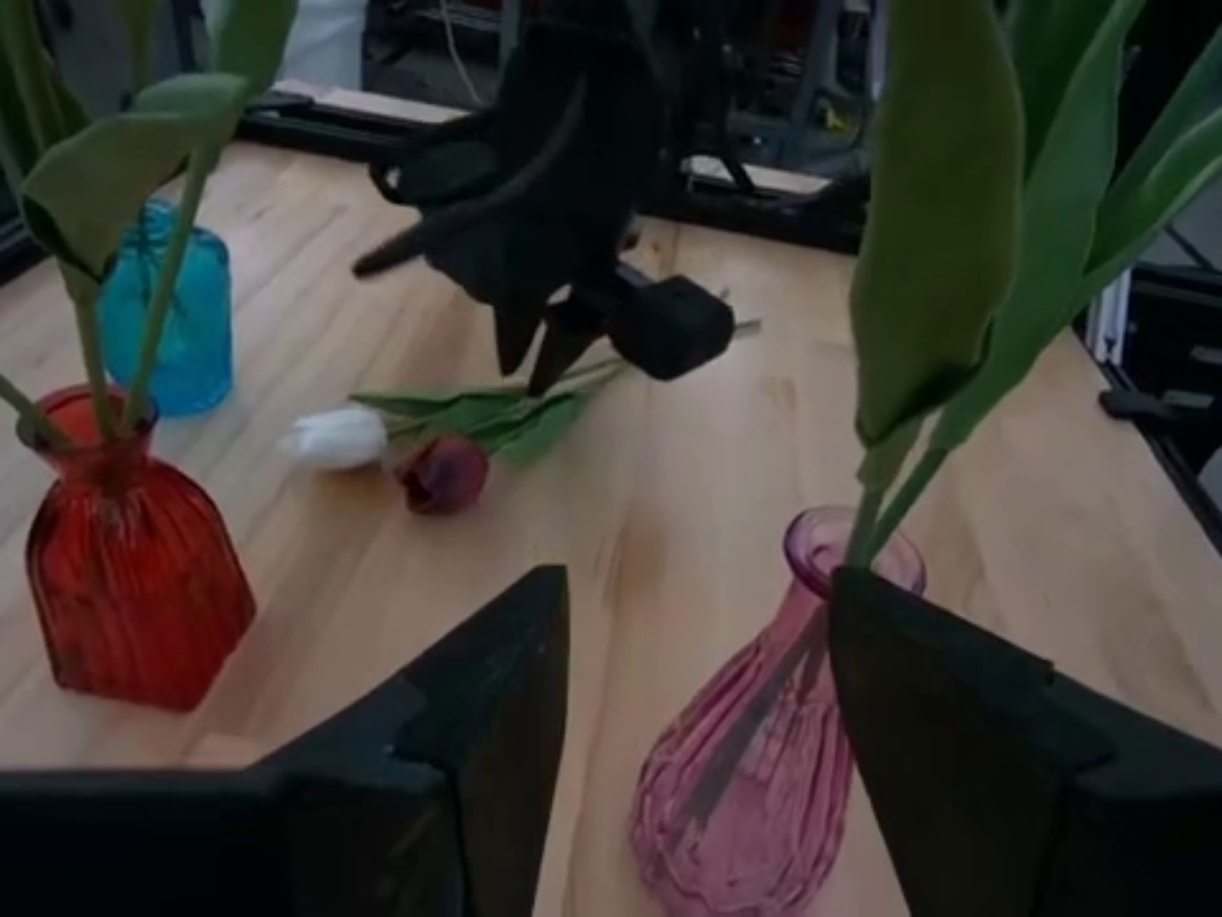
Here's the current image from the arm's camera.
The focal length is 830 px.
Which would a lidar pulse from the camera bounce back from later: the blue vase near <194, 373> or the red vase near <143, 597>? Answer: the blue vase
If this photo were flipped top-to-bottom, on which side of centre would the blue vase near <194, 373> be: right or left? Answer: left
